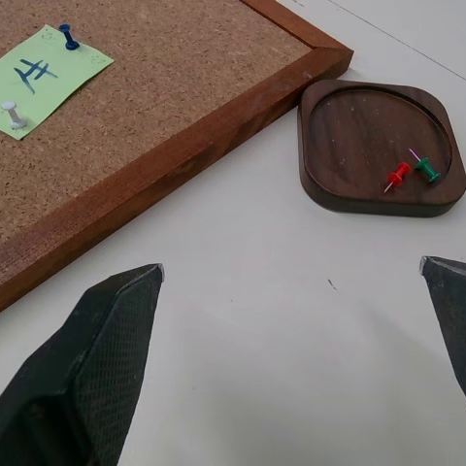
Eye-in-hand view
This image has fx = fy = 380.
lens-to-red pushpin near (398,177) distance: 191 mm
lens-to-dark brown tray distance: 215 mm
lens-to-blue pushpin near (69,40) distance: 219 mm
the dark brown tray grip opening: 91 mm
